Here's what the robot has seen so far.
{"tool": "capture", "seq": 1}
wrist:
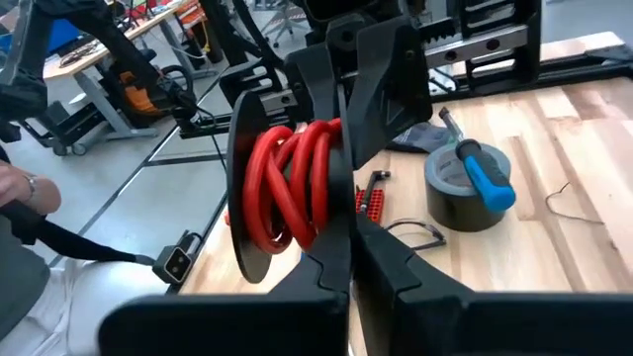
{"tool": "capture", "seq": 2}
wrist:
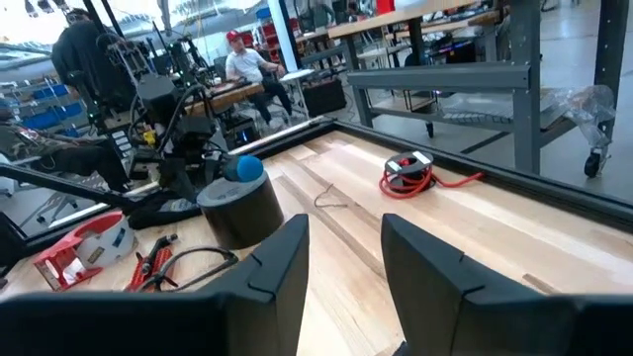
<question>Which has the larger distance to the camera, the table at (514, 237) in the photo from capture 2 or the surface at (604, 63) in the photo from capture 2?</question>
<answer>the surface at (604, 63) in the photo from capture 2</answer>
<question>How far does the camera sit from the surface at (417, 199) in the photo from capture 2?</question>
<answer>424 mm</answer>
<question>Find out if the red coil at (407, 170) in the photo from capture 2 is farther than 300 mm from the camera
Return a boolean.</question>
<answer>true</answer>
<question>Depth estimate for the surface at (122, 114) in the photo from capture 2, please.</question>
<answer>2069 mm</answer>
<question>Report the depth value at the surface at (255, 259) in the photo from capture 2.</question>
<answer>70 mm</answer>
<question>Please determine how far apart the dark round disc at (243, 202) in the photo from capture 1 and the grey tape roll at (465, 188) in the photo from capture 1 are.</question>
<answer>349 mm</answer>
